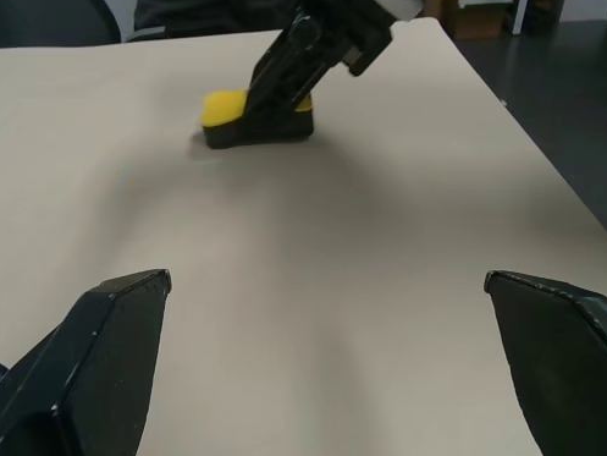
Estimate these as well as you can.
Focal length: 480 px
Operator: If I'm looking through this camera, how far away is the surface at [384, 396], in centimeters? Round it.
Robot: It's about 17 centimeters away.
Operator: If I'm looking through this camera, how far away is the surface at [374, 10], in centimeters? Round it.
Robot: It's about 25 centimeters away.
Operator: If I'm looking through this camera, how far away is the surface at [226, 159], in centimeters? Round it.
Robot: It's about 30 centimeters away.
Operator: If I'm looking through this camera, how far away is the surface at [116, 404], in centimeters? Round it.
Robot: It's about 7 centimeters away.
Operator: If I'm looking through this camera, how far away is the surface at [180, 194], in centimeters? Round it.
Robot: It's about 28 centimeters away.
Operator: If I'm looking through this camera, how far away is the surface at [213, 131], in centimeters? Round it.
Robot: It's about 31 centimeters away.
